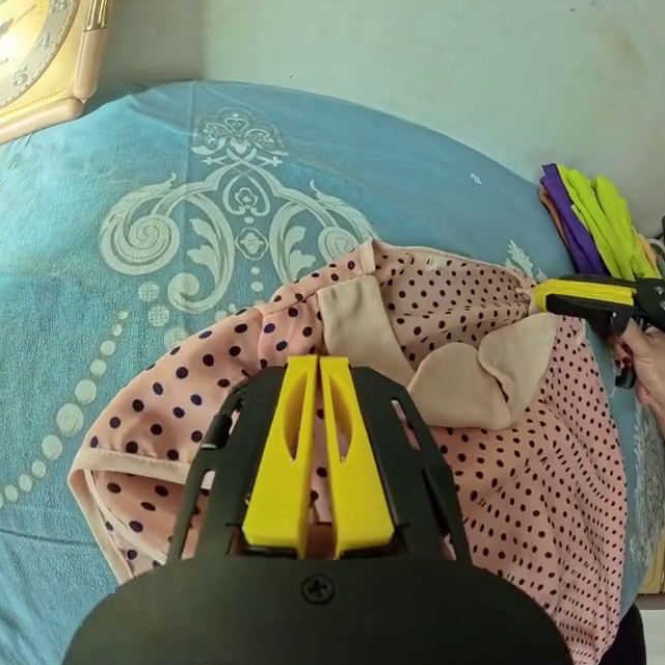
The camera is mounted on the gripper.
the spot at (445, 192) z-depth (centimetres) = 39
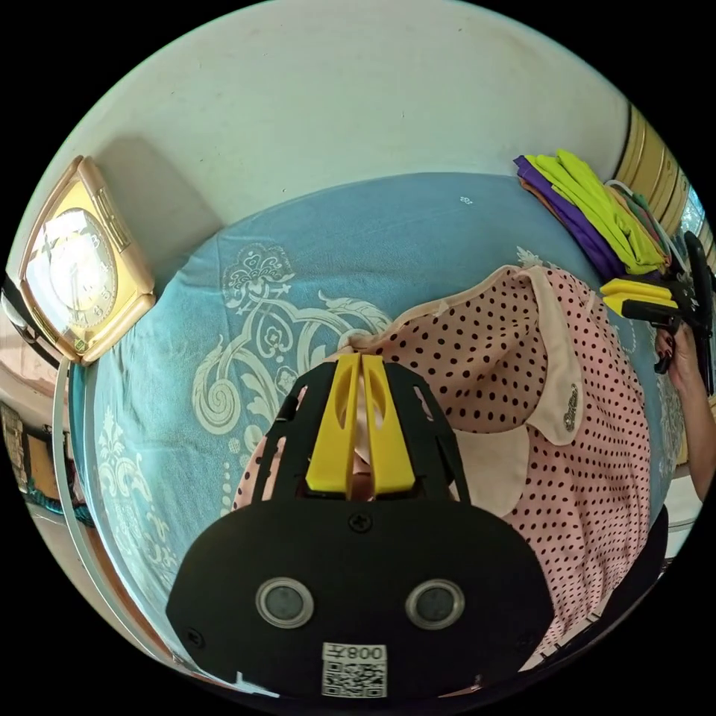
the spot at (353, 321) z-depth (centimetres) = 23
